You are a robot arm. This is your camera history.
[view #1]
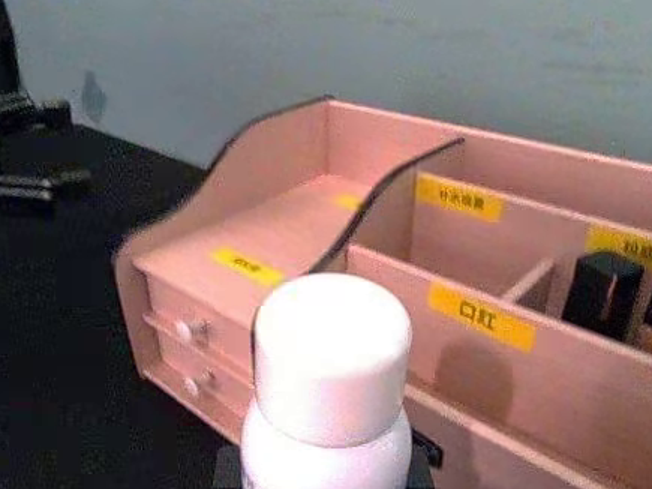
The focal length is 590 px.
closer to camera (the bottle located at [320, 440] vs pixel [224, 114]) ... the bottle located at [320, 440]
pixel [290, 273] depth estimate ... 31.4 cm
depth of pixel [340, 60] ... 51.0 cm
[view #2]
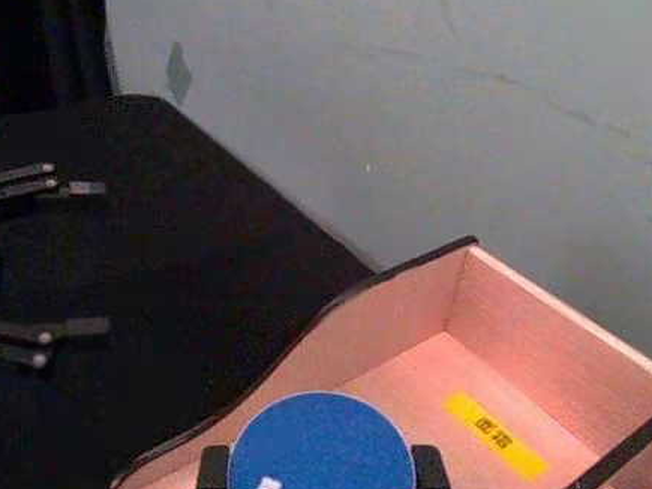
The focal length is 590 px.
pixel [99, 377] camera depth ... 37.0 cm
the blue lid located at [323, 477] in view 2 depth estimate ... 14.5 cm
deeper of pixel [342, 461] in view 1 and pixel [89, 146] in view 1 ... pixel [89, 146] in view 1
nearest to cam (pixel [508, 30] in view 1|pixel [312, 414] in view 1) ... pixel [312, 414] in view 1
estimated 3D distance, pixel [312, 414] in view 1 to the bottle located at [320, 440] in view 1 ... 0.7 cm
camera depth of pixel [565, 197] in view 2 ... 33.3 cm
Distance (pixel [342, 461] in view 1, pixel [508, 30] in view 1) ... 36.3 cm
